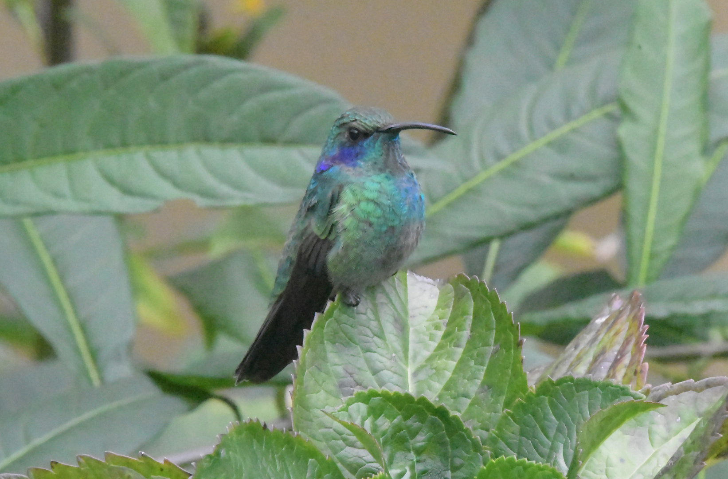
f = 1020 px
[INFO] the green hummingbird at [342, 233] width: 3.4cm.
